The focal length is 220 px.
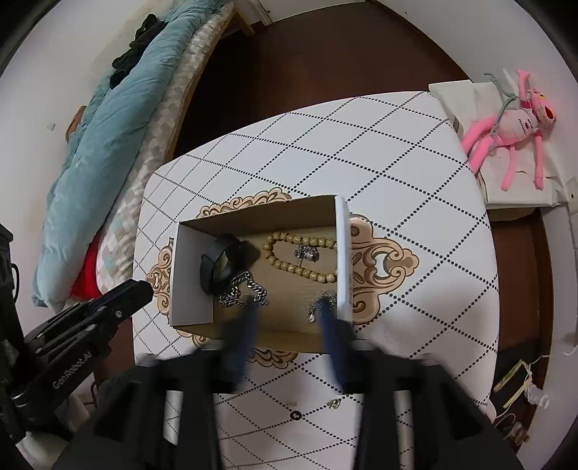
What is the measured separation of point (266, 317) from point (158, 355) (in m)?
0.235

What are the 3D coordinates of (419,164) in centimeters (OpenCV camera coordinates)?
(15.0, -9.2, 20.8)

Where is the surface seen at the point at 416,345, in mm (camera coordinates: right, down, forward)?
(128, 98, 177)

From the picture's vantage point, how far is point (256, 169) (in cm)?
29.2

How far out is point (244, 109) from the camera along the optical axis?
0.991 metres

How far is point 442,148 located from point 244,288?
294mm

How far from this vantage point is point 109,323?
103 mm

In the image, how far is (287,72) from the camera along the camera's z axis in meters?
0.946

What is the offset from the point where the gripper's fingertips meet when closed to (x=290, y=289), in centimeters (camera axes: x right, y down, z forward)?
(0.3, 1.0, 10.9)

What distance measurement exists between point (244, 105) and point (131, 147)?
0.785 m

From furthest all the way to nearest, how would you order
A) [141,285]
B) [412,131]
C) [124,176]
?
[124,176] > [412,131] > [141,285]

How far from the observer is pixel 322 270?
0.227 meters

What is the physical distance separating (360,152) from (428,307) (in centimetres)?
18.8

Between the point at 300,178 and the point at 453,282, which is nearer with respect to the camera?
the point at 453,282

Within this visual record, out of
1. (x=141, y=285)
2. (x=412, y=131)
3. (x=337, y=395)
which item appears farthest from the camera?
(x=412, y=131)

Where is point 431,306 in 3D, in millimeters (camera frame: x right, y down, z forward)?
(141, 59, 179)

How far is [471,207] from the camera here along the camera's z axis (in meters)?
0.177

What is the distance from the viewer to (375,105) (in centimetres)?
24.1

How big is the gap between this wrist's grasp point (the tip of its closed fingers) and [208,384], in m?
0.076

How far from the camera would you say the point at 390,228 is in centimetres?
21.1

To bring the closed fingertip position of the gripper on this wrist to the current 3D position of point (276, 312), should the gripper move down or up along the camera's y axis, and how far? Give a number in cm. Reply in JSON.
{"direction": "down", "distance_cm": 3.7}

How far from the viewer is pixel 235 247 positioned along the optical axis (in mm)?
234

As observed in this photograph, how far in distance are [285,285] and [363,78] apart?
102.8 cm

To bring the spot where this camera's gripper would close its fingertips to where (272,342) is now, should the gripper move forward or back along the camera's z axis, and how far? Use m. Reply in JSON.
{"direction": "forward", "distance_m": 0.051}

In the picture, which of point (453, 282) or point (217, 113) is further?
point (217, 113)

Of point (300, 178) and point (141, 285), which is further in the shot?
point (300, 178)

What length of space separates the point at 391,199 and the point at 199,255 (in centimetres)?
22.9
